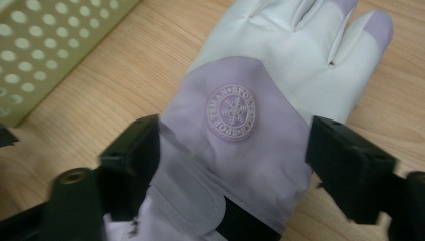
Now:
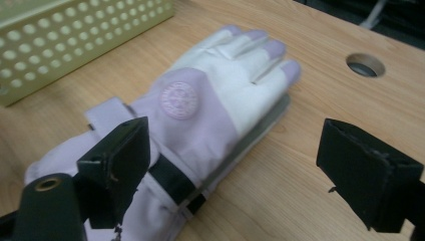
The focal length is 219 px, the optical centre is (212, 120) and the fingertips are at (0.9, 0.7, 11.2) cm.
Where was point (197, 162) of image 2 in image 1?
[277, 200]
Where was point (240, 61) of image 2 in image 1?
[304, 31]
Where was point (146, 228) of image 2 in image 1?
out of view
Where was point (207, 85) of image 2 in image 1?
[265, 80]
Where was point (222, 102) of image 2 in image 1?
[289, 102]
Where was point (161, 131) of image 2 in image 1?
[219, 162]
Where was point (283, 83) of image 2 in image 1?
[374, 56]
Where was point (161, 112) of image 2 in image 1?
[213, 137]
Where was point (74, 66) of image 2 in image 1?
[74, 62]
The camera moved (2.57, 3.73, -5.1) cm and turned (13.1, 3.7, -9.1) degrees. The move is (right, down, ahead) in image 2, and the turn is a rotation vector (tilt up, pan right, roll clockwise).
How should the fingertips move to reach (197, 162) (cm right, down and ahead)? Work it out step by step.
In image 1: (277, 200)
Lens distortion: small
Without the rotation = (277, 200) rotated by (-13.1, -3.7, 9.1) degrees = (250, 271)
Shift in y = 271 − 162 = 109 px
Pixels from centre = 271 − 120 = 151 px
Depth = (focal length × move down − pixels from centre × move ahead) ÷ shift = (219 × 3.73 − 151 × (-5.1)) ÷ 109 = (816.87 − (-770.1)) ÷ 109 = 1586.97 ÷ 109 = 14.6 cm
Right of the camera = (x − centre x) × depth ÷ focal length = (197 − 212) × 14.6 ÷ 219 = -1.0 cm
Down from the camera = (y − centre y) × depth ÷ focal length = (162 − 120) × 14.6 ÷ 219 = 2.8 cm
From the fingertips = (right, down, depth) − fingertips = (-1.0, 2.8, 14.6) − (0.9, 0.7, 11.2) = (-1.9, 2.1, 3.4) cm
Between the fingers? no
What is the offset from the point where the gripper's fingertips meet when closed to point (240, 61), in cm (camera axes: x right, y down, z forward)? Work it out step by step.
In image 1: (304, 31)
Lens distortion: small
Without the rotation = (304, 31) rotated by (-13.1, -3.7, 9.1) degrees = (291, 100)
Shift in x = 291 − 240 = 51 px
Pixels from centre = 291 − 212 = 79 px
Depth = (focal length × move right − pixels from centre × move ahead) ÷ shift = (219 × 2.57 − 79 × (-5.1)) ÷ 51 = (562.83 − (-402.9)) ÷ 51 = 965.73 ÷ 51 = 18.9 cm
Right of the camera = (x − centre x) × depth ÷ focal length = (240 − 212) × 18.9 ÷ 219 = 2.4 cm
Down from the camera = (y − centre y) × depth ÷ focal length = (61 − 120) × 18.9 ÷ 219 = -5.1 cm
From the fingertips = (right, down, depth) − fingertips = (2.4, -5.1, 18.9) − (0.9, 0.7, 11.2) = (1.5, -5.8, 7.7) cm
Between the fingers? no
